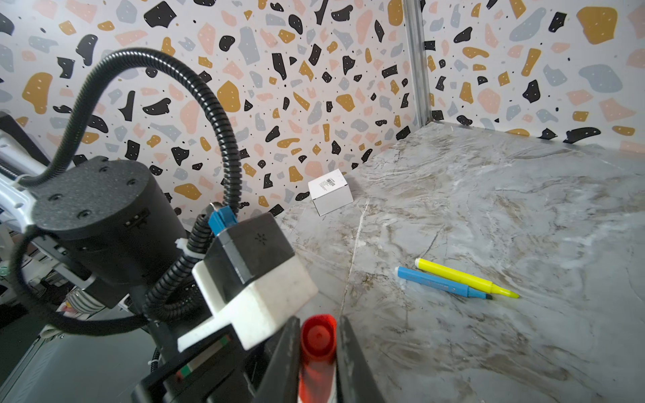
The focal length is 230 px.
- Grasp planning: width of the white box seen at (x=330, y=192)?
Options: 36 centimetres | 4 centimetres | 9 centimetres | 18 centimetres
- 9 centimetres
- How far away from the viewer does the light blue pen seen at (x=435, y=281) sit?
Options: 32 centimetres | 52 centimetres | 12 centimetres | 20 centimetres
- 32 centimetres
